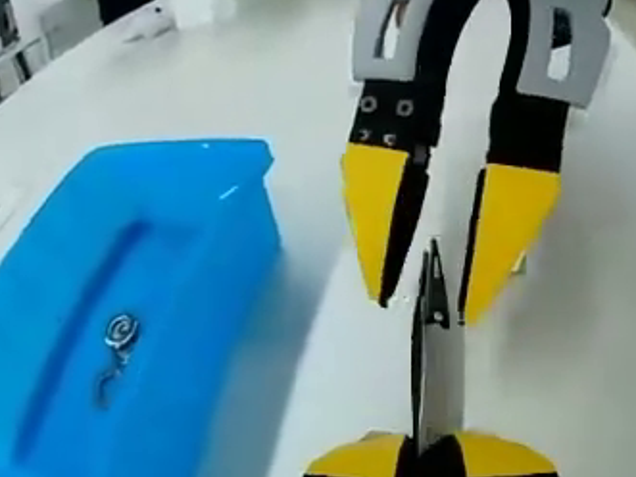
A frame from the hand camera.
Of the spot at pixel (318, 20) and the spot at pixel (362, 197), which has the smaller depth? Answer: The spot at pixel (362, 197) is closest.
Work out how far the spot at pixel (583, 451) is from the camera's viewpoint. Give it in m. Answer: About 0.101 meters.
Is the tweezers at (431, 349) further back in the scene than the spot at pixel (592, 137)? Answer yes or no. Answer: No
Given the spot at pixel (156, 72) and the spot at pixel (354, 474), return the one farther from the camera. Answer: Farther: the spot at pixel (156, 72)
